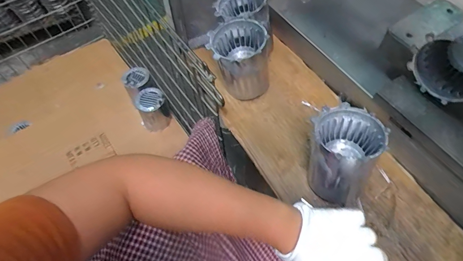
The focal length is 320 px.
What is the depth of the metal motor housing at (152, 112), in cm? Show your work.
Edges: (144, 88), (162, 130)
Actual span: about 14.3 cm
Span in the image = sqrt((162 - 144)^2 + (130 - 88)^2) = 46 px
Distance = focal length * actual span / span in the image = 320 * 14.3 / 46 = 99.5 cm
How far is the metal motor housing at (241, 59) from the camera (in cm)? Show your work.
Edges: (238, 18), (239, 100)
Actual span: about 14.8 cm
Span in the image = sqrt((239 - 238)^2 + (100 - 18)^2) = 82 px
Distance = focal length * actual span / span in the image = 320 * 14.8 / 82 = 57.8 cm
